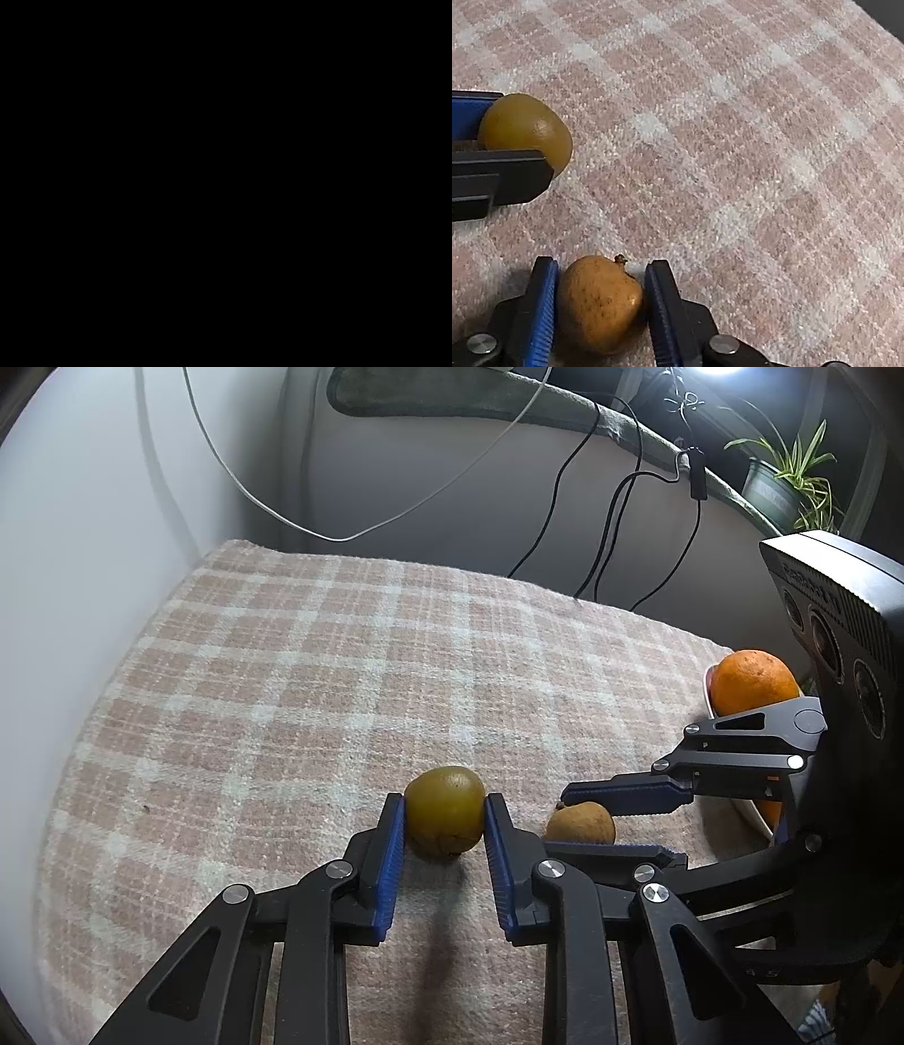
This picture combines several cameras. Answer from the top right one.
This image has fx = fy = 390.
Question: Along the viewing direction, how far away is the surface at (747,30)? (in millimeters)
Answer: Approximately 180 mm

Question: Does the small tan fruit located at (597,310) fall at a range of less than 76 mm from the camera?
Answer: No

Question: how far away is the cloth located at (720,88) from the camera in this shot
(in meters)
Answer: Approximately 0.163 m

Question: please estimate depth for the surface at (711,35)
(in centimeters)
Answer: Approximately 17.6 cm

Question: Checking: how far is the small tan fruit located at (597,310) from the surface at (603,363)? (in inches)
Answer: Approximately 1.0 in

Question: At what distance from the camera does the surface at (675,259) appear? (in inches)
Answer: Approximately 5.1 in

